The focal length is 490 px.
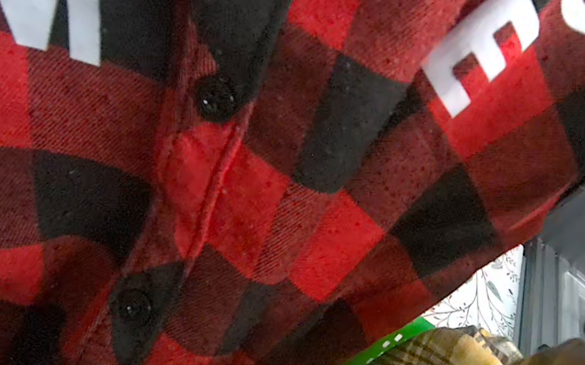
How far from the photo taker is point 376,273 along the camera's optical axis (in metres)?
0.212

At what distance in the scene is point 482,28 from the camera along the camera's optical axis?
14.5 cm

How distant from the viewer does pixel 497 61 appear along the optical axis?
0.148 m

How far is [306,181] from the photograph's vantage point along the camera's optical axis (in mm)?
154

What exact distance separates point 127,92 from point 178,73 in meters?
0.023

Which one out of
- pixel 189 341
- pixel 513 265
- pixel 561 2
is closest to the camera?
pixel 561 2

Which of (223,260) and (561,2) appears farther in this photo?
(223,260)

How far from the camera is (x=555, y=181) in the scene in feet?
0.583

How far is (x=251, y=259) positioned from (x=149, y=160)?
5.0 centimetres

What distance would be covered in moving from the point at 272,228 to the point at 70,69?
7.4 centimetres

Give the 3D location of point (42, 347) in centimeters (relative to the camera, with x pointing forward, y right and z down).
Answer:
(23.3, -10.4, 6.8)

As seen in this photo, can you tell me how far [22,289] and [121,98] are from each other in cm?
9.4

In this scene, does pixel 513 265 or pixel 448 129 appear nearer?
pixel 448 129

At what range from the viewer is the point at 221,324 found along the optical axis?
0.182 m

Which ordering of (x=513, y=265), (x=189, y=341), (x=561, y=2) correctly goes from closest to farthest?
(x=561, y=2) < (x=189, y=341) < (x=513, y=265)

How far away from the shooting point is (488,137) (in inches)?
6.81

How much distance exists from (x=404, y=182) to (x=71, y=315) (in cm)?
14.7

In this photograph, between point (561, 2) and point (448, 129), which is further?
point (448, 129)

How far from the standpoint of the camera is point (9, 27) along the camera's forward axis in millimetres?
164

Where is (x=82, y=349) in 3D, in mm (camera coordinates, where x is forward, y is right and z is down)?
(205, -78, 61)

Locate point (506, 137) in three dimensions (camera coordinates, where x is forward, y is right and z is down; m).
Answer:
(0.172, 0.078, -0.015)

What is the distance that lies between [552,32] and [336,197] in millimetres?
84

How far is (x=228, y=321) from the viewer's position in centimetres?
18.1
